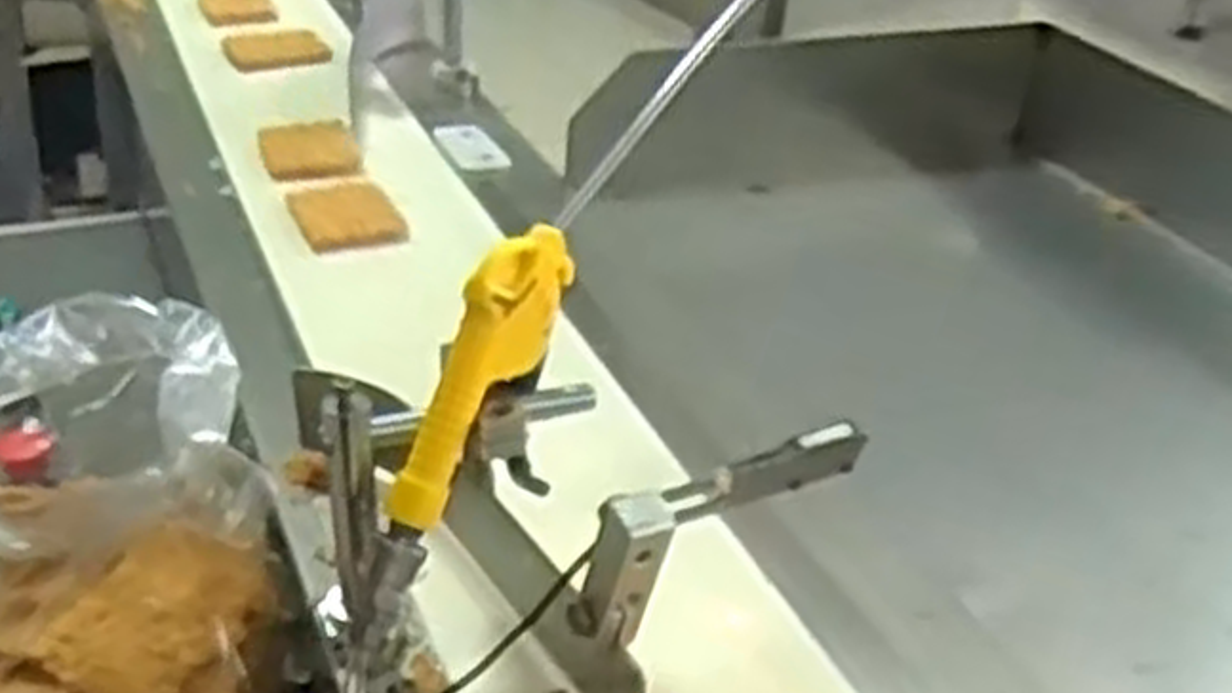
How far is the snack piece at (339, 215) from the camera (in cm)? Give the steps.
Opposite edges: (295, 223), (397, 207)
Actual size ≈ 7.2 cm
Size in pixels = √((397 − 295)² + (223 − 207)²) = 103 px
Focal length ≈ 1480 px
Distance = focal length × actual size / size in pixels = 1480 × 7.2 / 103 = 103.5 cm
